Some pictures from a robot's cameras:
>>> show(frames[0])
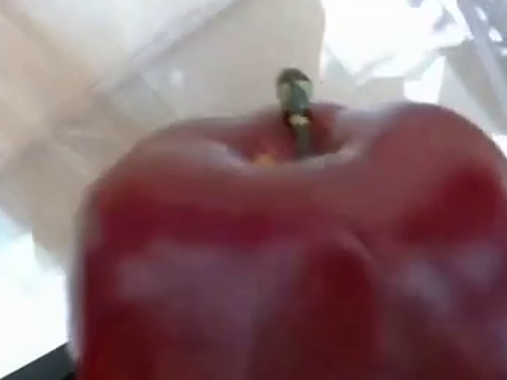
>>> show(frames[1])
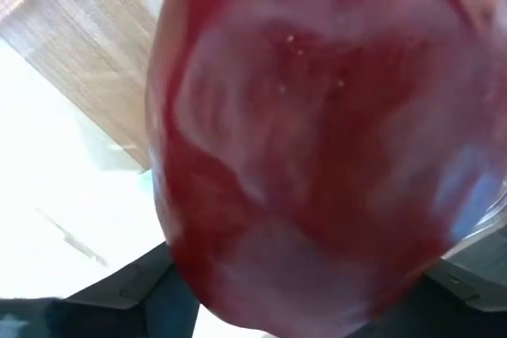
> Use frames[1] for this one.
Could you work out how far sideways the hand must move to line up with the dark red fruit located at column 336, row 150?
Right by 0.6 centimetres.
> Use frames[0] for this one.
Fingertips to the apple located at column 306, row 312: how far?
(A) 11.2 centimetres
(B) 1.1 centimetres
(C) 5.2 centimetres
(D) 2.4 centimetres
C
